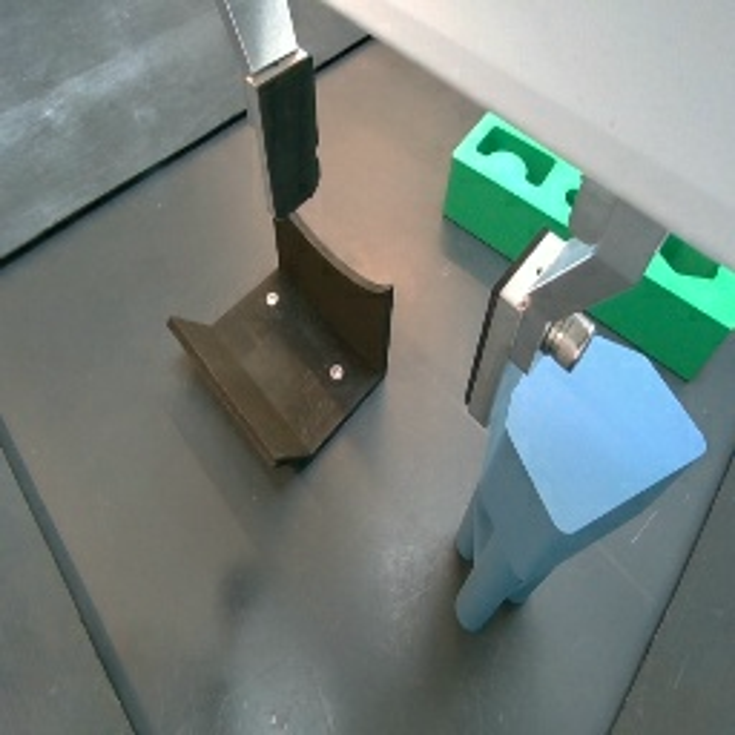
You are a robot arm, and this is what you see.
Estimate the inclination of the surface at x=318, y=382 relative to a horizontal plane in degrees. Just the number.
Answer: 0
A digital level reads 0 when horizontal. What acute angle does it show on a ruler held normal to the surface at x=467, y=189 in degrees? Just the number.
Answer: 0
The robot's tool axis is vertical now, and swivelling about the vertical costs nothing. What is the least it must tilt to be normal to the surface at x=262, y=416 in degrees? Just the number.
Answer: 50
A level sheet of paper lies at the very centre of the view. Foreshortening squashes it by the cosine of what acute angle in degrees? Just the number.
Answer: 35
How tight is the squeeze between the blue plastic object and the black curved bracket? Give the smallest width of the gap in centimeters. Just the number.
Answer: 9.5
